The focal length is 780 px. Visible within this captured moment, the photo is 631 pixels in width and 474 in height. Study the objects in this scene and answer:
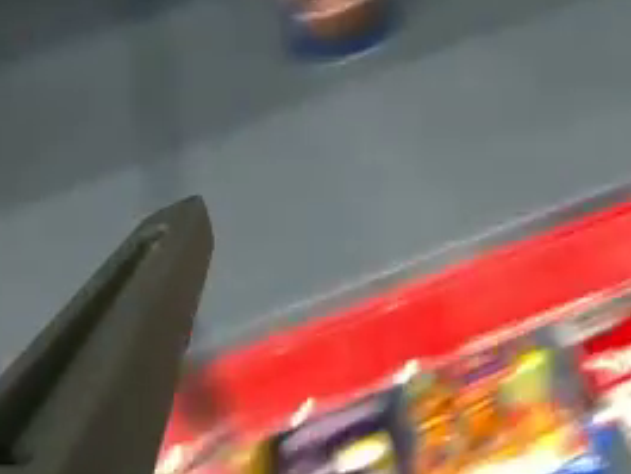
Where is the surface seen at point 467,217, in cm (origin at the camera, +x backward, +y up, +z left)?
(-33.9, 0.8, -6.8)

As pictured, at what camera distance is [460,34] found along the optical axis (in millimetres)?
428

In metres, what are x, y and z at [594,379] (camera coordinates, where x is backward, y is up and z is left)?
(-0.662, -0.129, -0.250)

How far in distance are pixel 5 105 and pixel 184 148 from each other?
0.16 metres

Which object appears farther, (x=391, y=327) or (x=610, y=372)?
(x=610, y=372)

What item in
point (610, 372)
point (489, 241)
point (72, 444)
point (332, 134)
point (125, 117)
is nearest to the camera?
point (72, 444)

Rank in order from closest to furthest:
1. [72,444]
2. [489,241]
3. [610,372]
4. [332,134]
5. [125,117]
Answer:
[72,444] < [489,241] < [332,134] < [125,117] < [610,372]

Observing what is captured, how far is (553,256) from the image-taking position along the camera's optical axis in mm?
322

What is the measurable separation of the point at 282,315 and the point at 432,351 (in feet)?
0.22

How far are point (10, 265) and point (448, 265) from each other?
227 mm

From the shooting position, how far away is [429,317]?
0.33 metres

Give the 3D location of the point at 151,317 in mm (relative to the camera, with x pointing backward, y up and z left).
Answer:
(-108, -11, 21)

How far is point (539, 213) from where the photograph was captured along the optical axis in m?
0.33

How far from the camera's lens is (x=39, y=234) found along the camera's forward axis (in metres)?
0.43

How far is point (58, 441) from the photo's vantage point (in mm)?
86

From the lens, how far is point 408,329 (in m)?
0.33

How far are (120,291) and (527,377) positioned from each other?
24.44 inches

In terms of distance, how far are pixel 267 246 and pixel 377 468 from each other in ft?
1.29

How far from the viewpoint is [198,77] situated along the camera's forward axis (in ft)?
1.58

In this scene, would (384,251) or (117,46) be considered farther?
(117,46)

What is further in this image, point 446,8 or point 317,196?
point 446,8

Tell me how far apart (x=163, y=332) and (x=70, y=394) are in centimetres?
2.0

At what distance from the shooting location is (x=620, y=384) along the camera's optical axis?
647 millimetres
